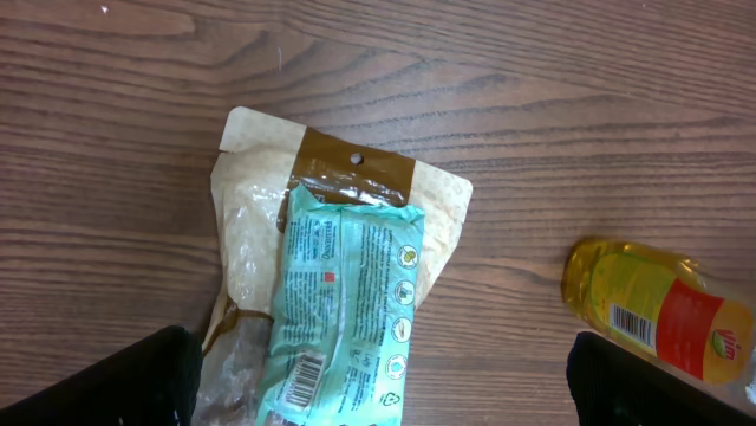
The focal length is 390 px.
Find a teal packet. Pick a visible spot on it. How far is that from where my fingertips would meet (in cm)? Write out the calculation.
Where the fingertips would meet: pixel (375, 350), depth ≈ 9.5 cm
Teal packet: pixel (332, 383), depth ≈ 19.7 cm
Forward = object depth − fingertip depth = 19.7 − 9.5 = 10.2 cm
Right of the fingertips ≈ -2.3 cm
Down from the fingertips ≈ 5.3 cm
Total distance = √(forward² + right² + down²) = √(10.2² + (-2.3)² + 5.3²) = 11.7 cm
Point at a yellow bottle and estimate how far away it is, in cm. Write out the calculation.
Location: (636, 289)
Edge pixels: (645, 351), (686, 257)
Apparent size = √((686 − 645)² + (351 − 257)²) = 103 px
Actual size ≈ 5.9 cm
Depth = focal length × actual size ÷ apparent size = 390 × 5.9 ÷ 103 = 22.3 cm
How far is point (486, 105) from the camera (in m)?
0.24
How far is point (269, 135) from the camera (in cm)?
22.0
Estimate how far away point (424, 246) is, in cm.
23.9
